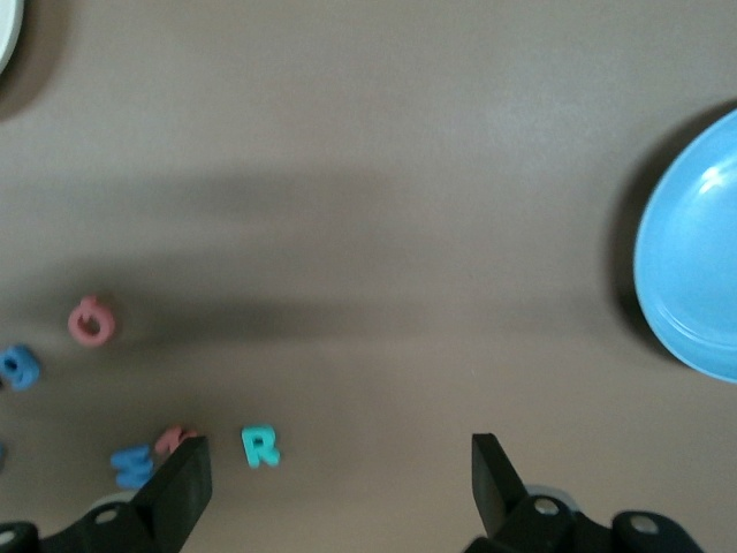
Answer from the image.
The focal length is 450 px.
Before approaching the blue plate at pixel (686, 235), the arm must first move 23 cm right and 7 cm up.
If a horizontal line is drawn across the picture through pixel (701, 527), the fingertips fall above it.
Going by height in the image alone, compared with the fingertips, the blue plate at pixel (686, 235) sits higher.
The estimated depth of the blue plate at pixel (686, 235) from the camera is 31 cm.
